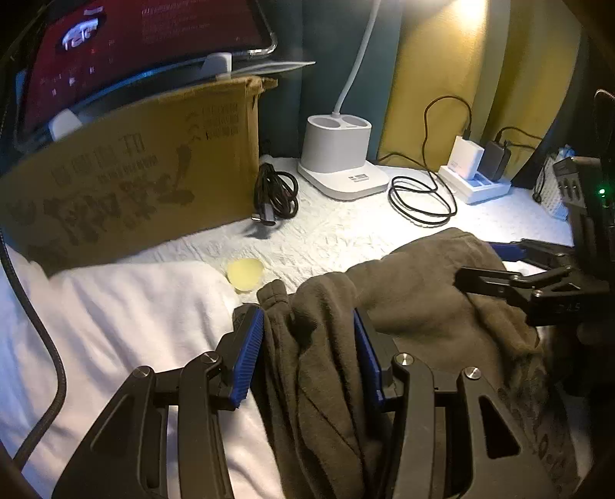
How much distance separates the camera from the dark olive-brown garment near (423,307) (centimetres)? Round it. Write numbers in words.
thirteen centimetres
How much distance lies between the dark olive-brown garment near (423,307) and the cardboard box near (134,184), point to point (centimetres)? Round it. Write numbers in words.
twenty-two centimetres
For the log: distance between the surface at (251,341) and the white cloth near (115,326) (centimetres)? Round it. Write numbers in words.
eight centimetres
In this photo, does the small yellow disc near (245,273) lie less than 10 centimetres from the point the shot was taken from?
no
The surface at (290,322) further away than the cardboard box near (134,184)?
no
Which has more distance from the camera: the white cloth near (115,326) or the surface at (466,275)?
the surface at (466,275)
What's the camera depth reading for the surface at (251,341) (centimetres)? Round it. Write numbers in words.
nine centimetres
